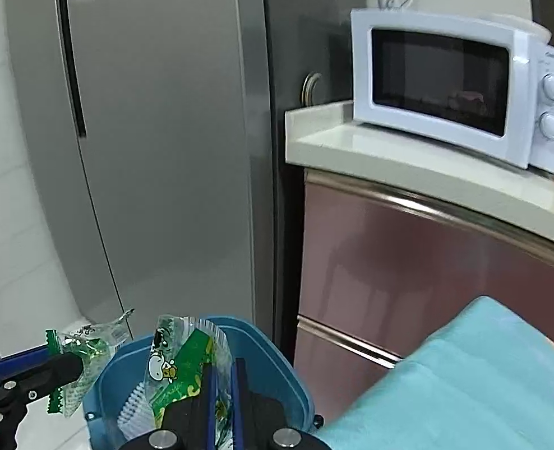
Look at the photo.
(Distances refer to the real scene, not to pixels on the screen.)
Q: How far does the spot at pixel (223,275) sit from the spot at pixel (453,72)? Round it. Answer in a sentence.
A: The direct distance between the spot at pixel (453,72) and the spot at pixel (223,275) works out to 59 centimetres.
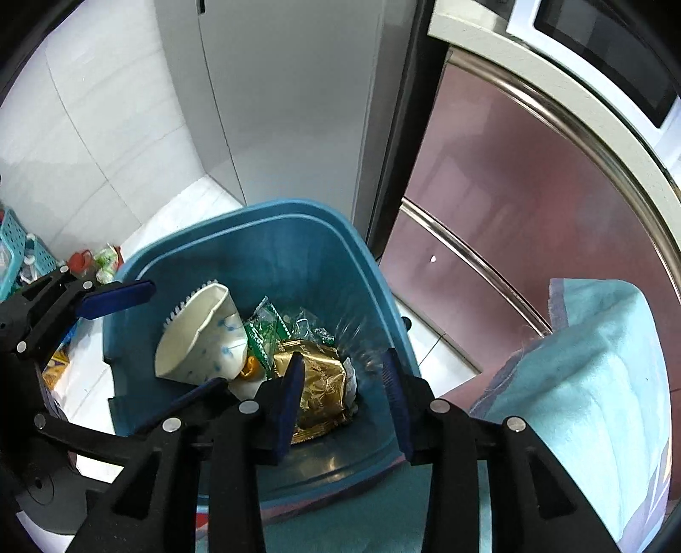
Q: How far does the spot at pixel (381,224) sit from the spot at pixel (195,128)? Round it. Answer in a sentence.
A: The direct distance between the spot at pixel (195,128) and the spot at pixel (381,224) works out to 87 centimetres.
